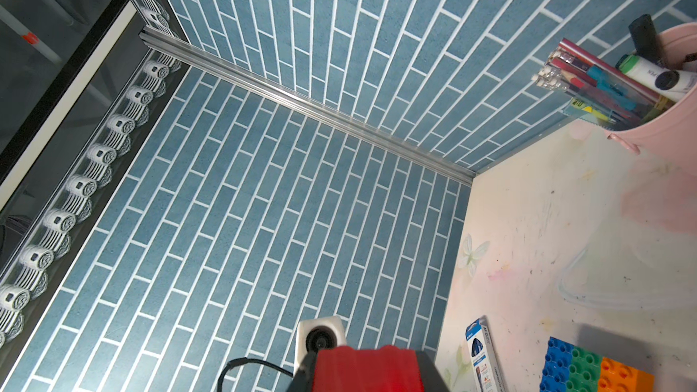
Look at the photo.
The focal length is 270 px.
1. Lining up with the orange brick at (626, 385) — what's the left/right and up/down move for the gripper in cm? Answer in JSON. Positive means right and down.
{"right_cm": 24.6, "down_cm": 16.1}
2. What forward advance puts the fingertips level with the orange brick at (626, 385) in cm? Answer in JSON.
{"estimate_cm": 9.4}
